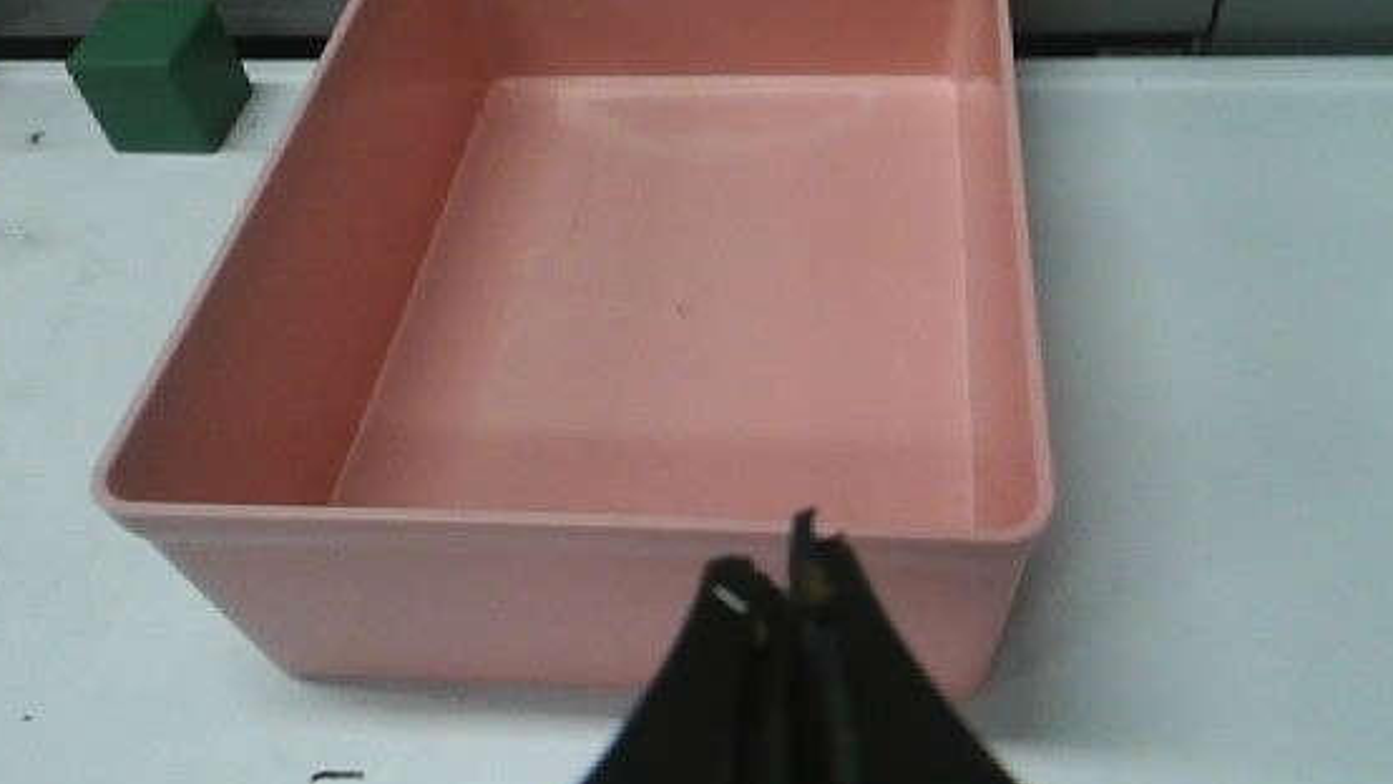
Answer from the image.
### Quick check: width of the green cube @ (162, 81) in cm? Round it.
7

### Looking at this photo, what's the depth of the green cube @ (162, 81) in cm? Round it.
54

### Distance of the pink plastic bin @ (622, 262) from the lens in cm? Round it.
50

